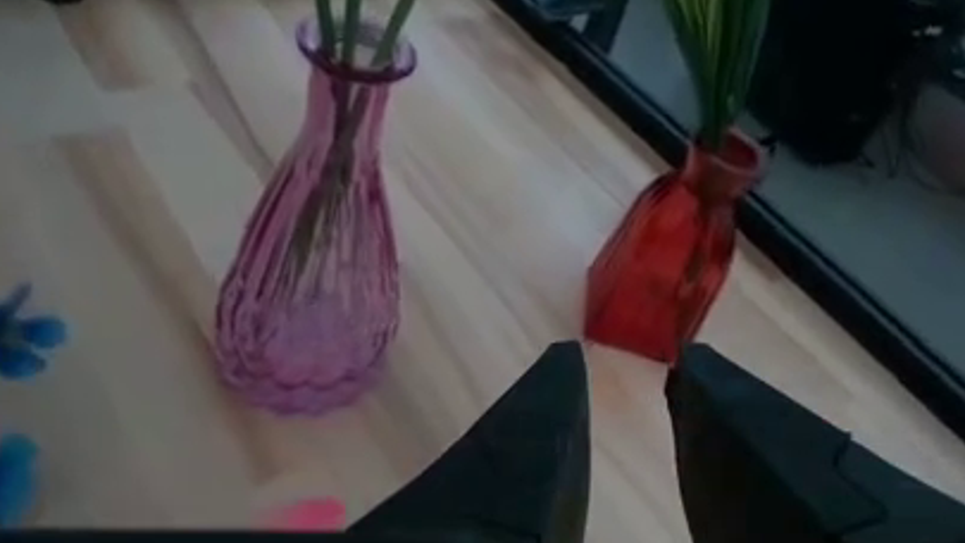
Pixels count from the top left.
If the pink vase at pixel [308, 306] and the red vase at pixel [658, 270] exchange spots in this image, where does the red vase at pixel [658, 270] sit relative to the pink vase at pixel [308, 306], right or left? left
If the red vase at pixel [658, 270] started tipping sideways toward the pink vase at pixel [308, 306], which side of the red vase at pixel [658, 270], right or left as the camera sees it, would need a brace? left
